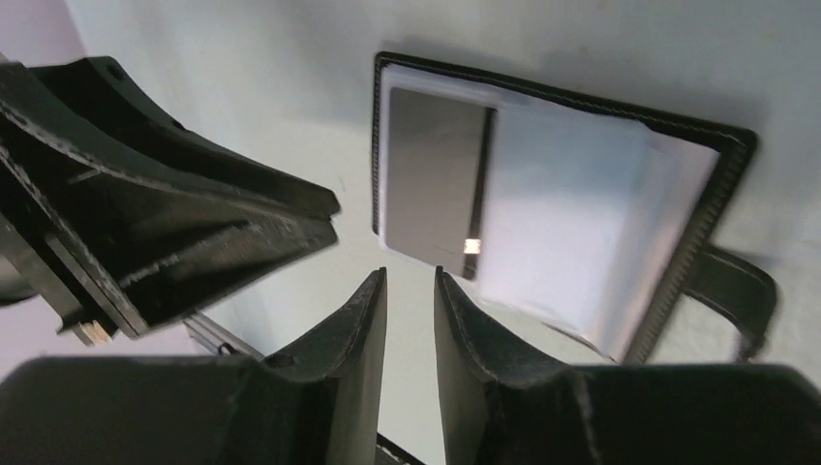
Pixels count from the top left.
<question>If a person described the black wallet as being to the left of the grey credit card seen at <440, 126> here, did they make an error?</question>
<answer>yes</answer>
<question>Turning the camera which way, right or left, would fail to move the black wallet toward the centre of the frame?</question>
<answer>left</answer>
<question>If you read the image row by row starting at the bottom edge, which of the grey credit card seen at <440, 126> or the black wallet comes up first?</question>
<answer>the black wallet</answer>
